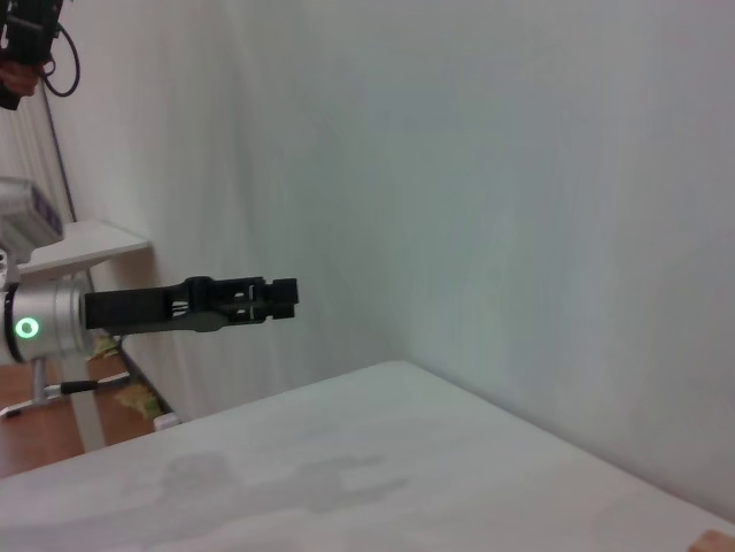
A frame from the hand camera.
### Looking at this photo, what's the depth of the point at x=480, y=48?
approximately 63.1 centimeters

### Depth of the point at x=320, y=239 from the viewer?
approximately 97.4 centimeters

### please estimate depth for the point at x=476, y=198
approximately 68.1 centimeters

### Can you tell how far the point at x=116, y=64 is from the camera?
approximately 160.4 centimeters

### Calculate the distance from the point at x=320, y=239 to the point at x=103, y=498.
approximately 45.2 centimeters

